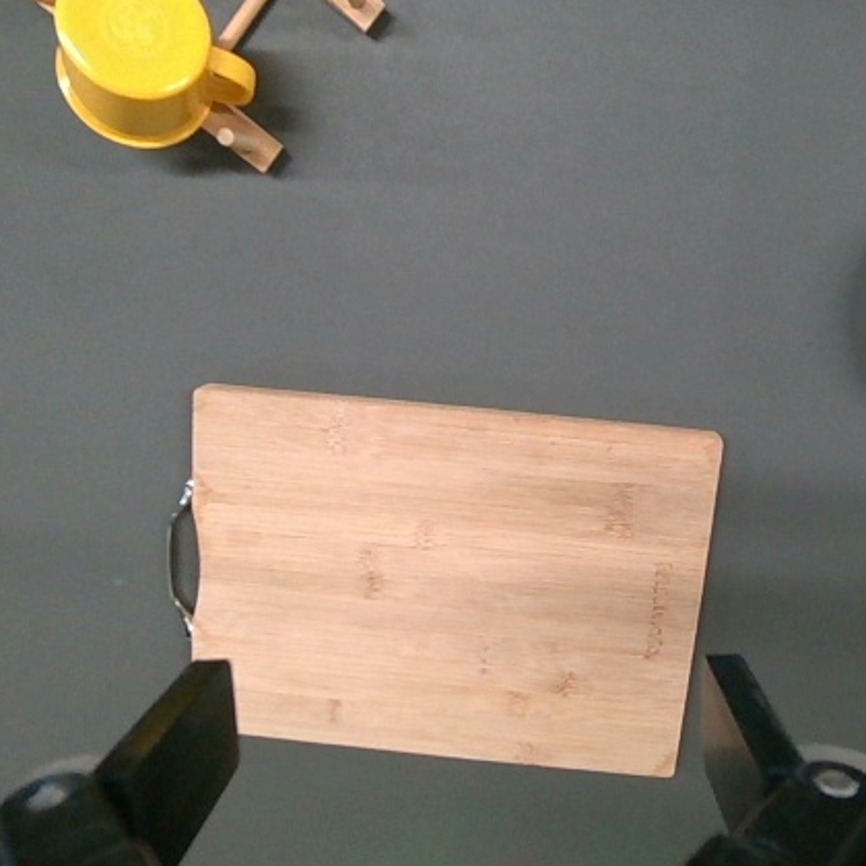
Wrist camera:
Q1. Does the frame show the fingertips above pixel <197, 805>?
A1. yes

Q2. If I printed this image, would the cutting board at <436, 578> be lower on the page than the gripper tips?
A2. no

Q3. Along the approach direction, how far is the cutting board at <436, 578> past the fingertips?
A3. ~0.345 m

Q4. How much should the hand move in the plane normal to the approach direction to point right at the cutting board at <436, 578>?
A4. left 0.045 m, down 0.079 m

